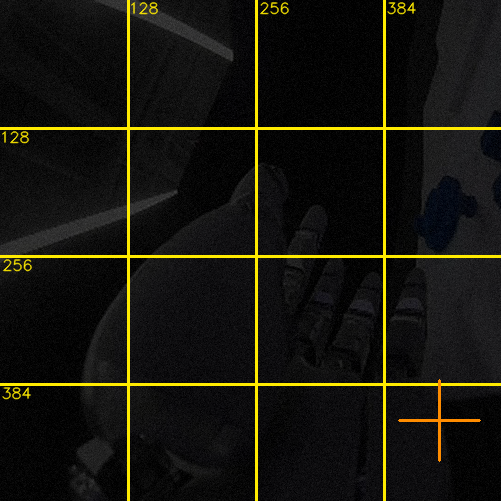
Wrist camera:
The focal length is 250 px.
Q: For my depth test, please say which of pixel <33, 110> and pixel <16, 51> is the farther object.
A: Pixel <33, 110>.
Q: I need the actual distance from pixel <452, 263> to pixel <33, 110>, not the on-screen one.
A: 96.4 in.
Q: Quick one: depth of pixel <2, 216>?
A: 59.2 in.
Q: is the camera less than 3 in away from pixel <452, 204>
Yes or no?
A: No.
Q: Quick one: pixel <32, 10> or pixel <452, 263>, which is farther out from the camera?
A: Pixel <32, 10>.
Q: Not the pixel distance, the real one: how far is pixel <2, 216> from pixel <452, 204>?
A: 104.6 in.
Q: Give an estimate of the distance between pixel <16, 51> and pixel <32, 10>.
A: 12.8 in.
